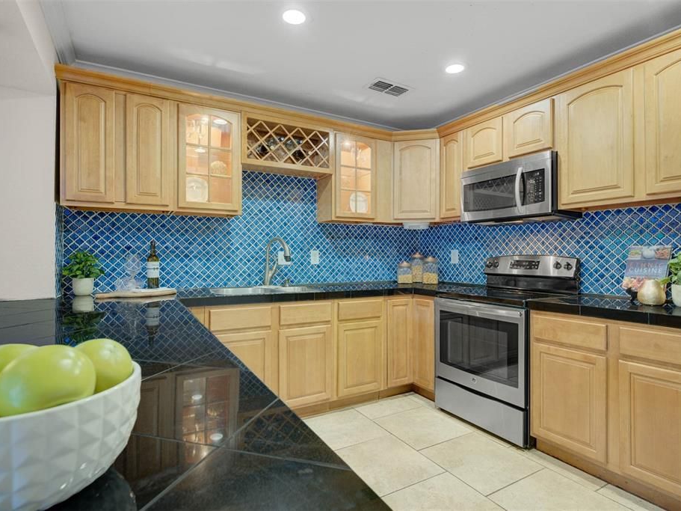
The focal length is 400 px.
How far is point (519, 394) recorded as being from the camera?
2439 millimetres

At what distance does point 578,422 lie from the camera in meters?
2.17

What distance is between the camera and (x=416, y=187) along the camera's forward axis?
3.58 metres

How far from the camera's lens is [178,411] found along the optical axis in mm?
693

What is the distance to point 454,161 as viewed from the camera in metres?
3.37

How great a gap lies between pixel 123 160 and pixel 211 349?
6.80 feet

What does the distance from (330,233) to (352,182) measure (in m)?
0.52

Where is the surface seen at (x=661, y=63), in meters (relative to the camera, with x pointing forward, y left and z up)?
(2.10, -1.72, 1.03)

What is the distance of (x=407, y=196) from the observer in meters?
3.60

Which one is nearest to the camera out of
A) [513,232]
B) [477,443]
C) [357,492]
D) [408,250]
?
[357,492]

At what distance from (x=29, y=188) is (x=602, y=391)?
133 inches

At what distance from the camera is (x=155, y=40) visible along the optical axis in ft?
8.21

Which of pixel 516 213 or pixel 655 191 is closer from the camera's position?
pixel 655 191

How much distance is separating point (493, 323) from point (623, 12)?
190 centimetres

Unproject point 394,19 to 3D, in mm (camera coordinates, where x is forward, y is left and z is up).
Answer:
(2222, -301, 1304)

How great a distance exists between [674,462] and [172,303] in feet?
8.41

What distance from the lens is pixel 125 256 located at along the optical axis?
9.71ft

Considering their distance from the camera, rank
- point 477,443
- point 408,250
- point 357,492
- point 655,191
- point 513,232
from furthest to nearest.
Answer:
point 408,250, point 513,232, point 477,443, point 655,191, point 357,492

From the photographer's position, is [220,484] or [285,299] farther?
[285,299]

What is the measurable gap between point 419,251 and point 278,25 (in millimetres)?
2575

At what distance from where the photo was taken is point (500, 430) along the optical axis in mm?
2542

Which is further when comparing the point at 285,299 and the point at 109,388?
the point at 285,299

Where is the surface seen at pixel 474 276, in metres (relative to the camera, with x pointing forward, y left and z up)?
(3.58, -1.21, -0.19)
